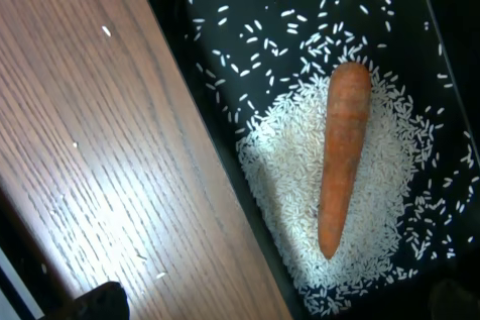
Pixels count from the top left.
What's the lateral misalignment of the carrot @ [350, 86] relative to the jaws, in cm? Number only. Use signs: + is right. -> 4.5
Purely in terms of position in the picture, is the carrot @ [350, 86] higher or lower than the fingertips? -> higher
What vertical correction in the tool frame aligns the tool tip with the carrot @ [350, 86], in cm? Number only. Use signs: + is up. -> 3.6
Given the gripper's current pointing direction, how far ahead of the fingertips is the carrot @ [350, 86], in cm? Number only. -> 13.7
